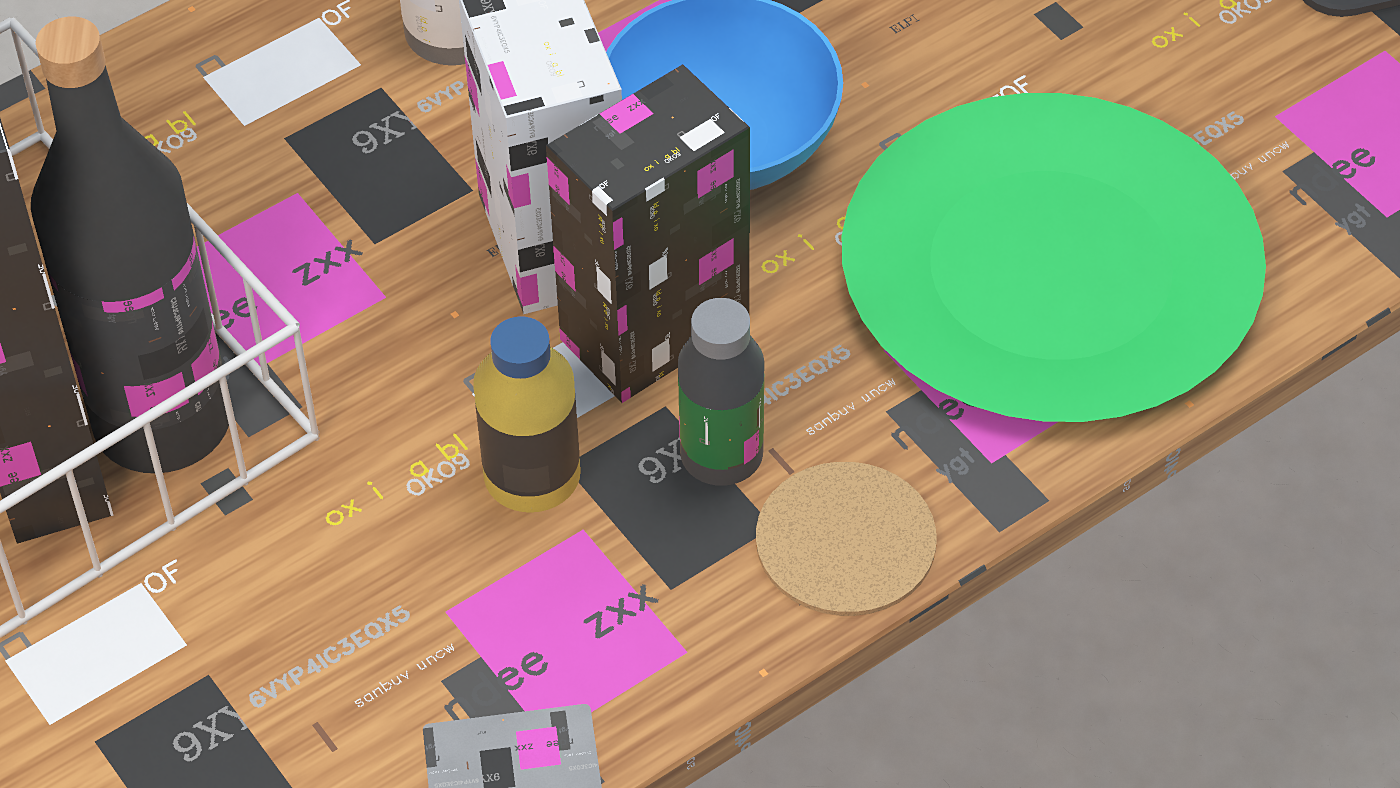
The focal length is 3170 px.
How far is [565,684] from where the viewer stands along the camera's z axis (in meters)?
1.625

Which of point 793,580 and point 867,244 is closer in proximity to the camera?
point 793,580

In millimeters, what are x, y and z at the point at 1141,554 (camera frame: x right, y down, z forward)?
(374, 136, 2682)

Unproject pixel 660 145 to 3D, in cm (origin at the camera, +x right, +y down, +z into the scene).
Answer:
(-2.0, -12.7, 162.2)

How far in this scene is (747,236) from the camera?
1.700 meters

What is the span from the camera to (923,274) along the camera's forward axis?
5.823 ft

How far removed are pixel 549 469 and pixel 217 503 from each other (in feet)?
0.601

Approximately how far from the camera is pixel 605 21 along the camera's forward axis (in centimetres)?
190.0

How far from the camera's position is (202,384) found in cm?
161.5

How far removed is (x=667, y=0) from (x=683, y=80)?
0.271 metres

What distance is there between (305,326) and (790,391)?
0.897 feet

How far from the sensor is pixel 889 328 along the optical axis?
5.717 ft

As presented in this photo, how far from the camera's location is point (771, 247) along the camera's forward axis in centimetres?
179.5

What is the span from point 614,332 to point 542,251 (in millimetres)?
76

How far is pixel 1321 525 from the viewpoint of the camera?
2.698 meters

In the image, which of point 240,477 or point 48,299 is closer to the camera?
point 48,299

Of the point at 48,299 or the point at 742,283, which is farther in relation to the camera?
the point at 742,283
